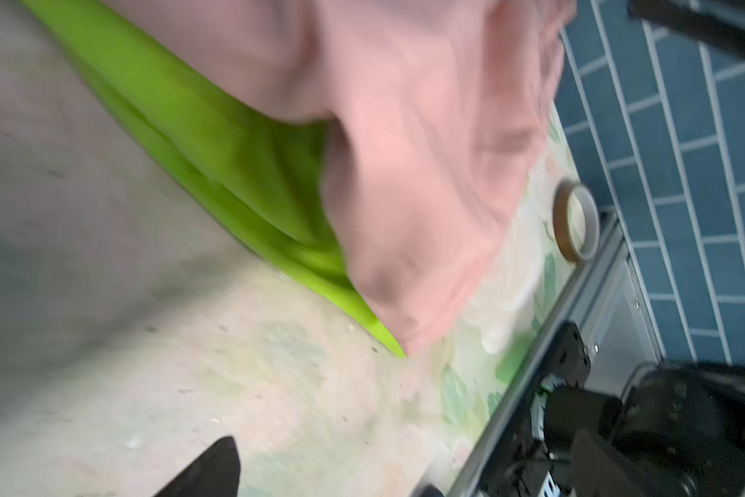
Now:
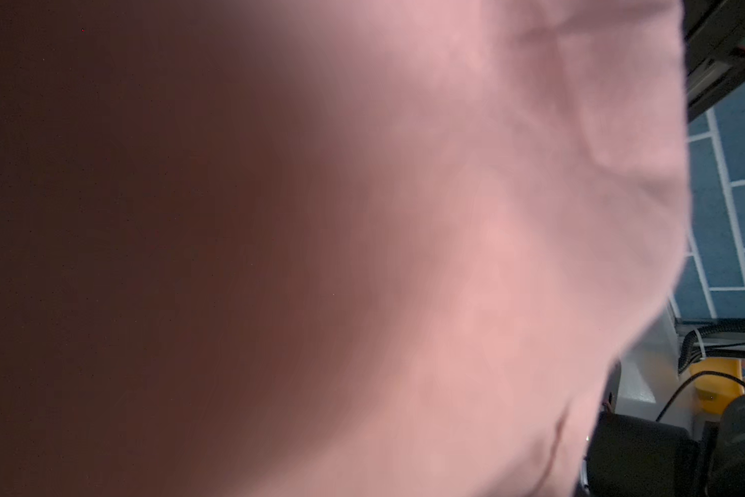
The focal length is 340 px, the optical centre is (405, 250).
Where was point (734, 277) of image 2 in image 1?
[709, 322]
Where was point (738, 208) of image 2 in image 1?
[709, 259]
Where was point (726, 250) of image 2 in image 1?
[702, 296]
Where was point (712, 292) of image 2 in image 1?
[692, 334]
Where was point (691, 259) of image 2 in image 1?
[674, 301]
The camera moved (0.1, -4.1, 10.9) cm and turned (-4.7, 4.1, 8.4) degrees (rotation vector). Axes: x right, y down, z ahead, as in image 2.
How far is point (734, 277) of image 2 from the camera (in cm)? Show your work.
Match in image 1: (709, 322)
Lens distortion: small
Without the rotation = (709, 322) rotated by (4.7, -4.1, -8.4) degrees = (670, 250)
Disparity in x = 670 - 734 = -64 px
Pixels from centre = 670 - 405 = 265 px
Depth = (focal length · move right - pixels from centre · move ahead) / disparity = (340 · 0.1 - 265 · 10.9) / (-64) = (34 - 2888.5) / (-64) = -2854.5 / (-64) = 44.6 cm
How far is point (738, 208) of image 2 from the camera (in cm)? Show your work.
Match in image 1: (709, 259)
Lens distortion: small
Without the rotation = (709, 259) rotated by (4.7, -4.1, -8.4) degrees = (666, 191)
Disparity in x = 666 - 738 = -72 px
Pixels from centre = 666 - 405 = 261 px
Depth = (focal length · move right - pixels from centre · move ahead) / disparity = (340 · 0.1 - 261 · 10.9) / (-72) = (34 - 2844.9) / (-72) = -2810.9 / (-72) = 39.0 cm
